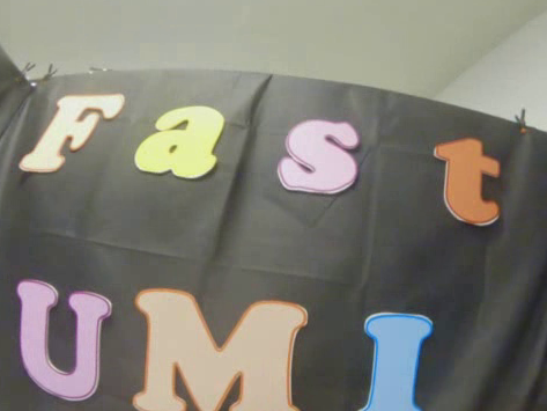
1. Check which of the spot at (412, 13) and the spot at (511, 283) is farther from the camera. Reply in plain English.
Depth comparison of the spot at (412, 13) and the spot at (511, 283): the farther is the spot at (412, 13).
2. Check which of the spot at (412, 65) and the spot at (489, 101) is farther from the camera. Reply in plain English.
Depth comparison of the spot at (412, 65) and the spot at (489, 101): the farther is the spot at (412, 65).
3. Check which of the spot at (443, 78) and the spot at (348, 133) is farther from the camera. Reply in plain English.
Depth comparison of the spot at (443, 78) and the spot at (348, 133): the farther is the spot at (443, 78).
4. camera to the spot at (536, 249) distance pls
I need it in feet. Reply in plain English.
Seen from the camera, the spot at (536, 249) lies at a depth of 2.7 ft.
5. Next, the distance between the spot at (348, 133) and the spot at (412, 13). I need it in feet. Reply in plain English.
Straight-line distance, the spot at (348, 133) to the spot at (412, 13): 4.4 ft.
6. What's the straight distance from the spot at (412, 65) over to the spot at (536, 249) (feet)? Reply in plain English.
Measured in 3D, the distance from the spot at (412, 65) to the spot at (536, 249) is 5.9 ft.
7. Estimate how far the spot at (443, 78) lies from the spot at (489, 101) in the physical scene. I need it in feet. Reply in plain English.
The spot at (443, 78) lies at a distance from the spot at (489, 101) of about 2.1 ft.
